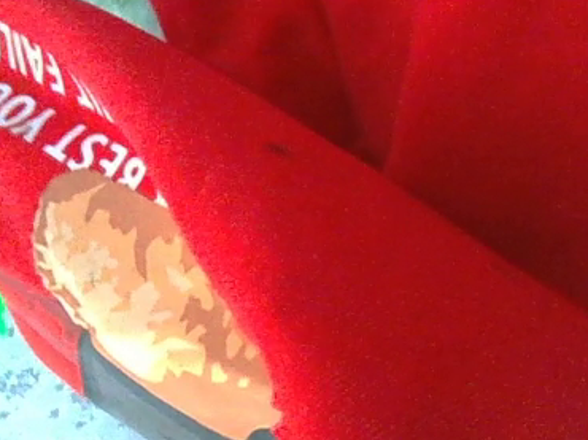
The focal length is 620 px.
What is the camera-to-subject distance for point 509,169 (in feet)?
0.421

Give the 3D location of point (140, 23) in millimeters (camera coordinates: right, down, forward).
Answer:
(-68, -88, 299)

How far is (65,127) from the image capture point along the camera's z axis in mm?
143

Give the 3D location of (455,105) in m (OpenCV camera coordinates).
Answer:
(0.035, -0.025, 0.132)

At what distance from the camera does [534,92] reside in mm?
122

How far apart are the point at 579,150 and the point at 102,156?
0.321 feet

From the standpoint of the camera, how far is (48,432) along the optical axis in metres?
0.781

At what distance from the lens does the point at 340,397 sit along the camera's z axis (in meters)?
0.074

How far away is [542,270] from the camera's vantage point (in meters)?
0.125

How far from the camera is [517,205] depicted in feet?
0.421

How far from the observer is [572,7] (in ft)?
0.369

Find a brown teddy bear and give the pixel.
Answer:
(139, 288)
